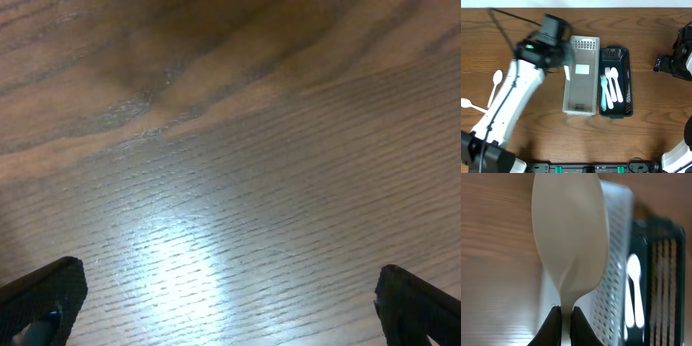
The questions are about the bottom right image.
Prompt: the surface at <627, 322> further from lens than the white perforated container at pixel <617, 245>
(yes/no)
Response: yes

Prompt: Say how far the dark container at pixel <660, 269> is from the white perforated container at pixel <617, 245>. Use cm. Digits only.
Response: 13.3

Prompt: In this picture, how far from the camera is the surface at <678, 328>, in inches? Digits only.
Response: 12.0

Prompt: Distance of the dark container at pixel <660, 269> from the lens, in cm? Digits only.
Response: 34.3

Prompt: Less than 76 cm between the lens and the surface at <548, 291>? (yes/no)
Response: yes

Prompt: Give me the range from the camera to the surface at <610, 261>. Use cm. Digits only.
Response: 29.0

